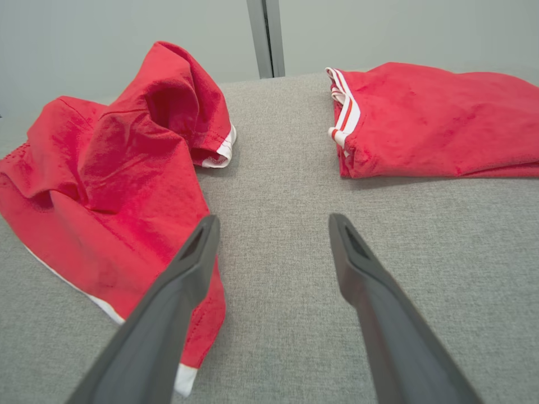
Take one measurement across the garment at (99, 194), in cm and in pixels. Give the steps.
True size ≈ 21.0 cm
Edge pixels: (43, 263), (202, 69)
Size in the image = √((202 − 43)² + (263 − 69)²) = 251 px
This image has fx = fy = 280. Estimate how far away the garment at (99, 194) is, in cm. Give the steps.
Distance = focal length × true size / size in the image = 280 × 21.0 / 251 = 23.4 cm
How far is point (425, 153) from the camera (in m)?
0.21
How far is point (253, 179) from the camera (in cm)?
25.2
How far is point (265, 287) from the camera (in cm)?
18.5
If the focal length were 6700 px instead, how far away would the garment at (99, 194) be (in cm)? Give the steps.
Distance = focal length × true size / size in the image = 6700 × 21.0 / 251 = 560.6 cm
